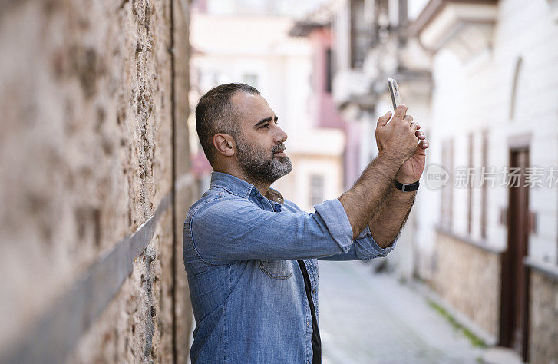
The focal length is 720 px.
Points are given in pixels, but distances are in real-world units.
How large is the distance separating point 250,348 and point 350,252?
0.69 meters

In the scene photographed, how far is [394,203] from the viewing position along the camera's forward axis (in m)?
2.73

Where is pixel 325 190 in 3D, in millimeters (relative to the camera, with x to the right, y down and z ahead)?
(2166, 415, 34039)

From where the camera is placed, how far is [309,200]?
113 ft

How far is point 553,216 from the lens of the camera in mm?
7906

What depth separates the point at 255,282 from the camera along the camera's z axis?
2486mm

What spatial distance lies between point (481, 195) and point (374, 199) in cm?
907

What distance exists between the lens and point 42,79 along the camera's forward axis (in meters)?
0.88

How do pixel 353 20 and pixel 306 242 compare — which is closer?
pixel 306 242

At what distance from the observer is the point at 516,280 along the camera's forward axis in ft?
32.1

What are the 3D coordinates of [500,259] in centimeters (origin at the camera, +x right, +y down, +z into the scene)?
(301, 106, 984)

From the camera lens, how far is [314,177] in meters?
34.3

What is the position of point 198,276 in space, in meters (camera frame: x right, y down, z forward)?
(-0.28, 0.33, 2.54)

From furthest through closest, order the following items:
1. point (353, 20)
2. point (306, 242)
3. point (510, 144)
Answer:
point (353, 20) > point (510, 144) > point (306, 242)

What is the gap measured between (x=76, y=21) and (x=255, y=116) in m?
1.69

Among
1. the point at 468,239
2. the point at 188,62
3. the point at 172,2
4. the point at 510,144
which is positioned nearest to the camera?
the point at 172,2

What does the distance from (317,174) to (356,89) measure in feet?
41.5

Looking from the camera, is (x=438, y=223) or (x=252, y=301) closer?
(x=252, y=301)

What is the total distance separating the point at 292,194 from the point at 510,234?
25.1 meters

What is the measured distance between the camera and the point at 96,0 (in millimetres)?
1166

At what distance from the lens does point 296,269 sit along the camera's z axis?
268cm

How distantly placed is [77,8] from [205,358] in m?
1.69
